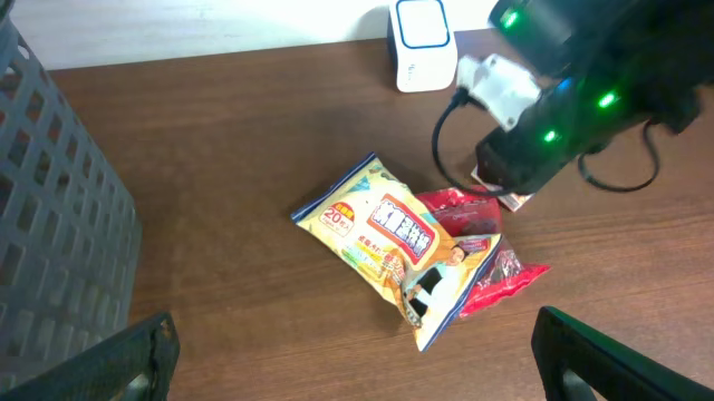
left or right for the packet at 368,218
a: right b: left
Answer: a: right
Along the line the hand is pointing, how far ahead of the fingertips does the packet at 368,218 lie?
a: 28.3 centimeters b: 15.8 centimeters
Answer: a: 28.3 centimeters
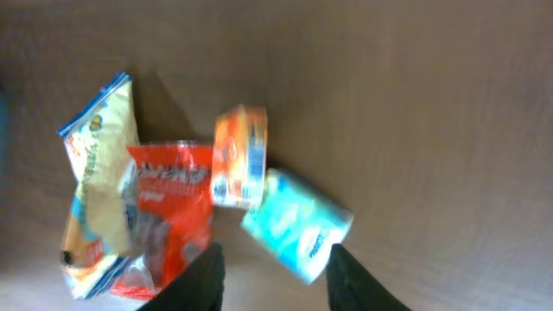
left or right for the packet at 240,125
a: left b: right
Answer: a: left
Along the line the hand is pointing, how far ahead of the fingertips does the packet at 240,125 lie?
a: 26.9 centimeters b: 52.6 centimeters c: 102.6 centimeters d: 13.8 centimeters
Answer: d: 13.8 centimeters
